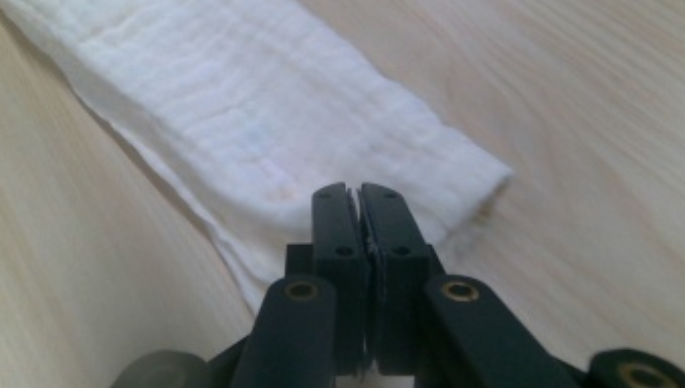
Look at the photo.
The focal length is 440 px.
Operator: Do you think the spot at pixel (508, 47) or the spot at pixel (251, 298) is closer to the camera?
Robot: It's the spot at pixel (251, 298).
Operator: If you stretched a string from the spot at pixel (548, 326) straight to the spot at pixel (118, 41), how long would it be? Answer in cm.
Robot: Around 16.9 cm, point to point.
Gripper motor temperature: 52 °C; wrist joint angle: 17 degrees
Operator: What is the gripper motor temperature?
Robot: 52 °C
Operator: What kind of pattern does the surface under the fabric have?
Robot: Wood grain
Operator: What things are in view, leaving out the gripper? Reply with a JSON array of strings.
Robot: ["white cloth", "wooden surface"]
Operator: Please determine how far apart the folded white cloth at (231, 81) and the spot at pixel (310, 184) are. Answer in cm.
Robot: Looks like 5.4 cm.
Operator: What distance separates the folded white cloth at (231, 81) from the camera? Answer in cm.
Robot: I'd say 14.3 cm.
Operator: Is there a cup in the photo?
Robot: No, there isn't.
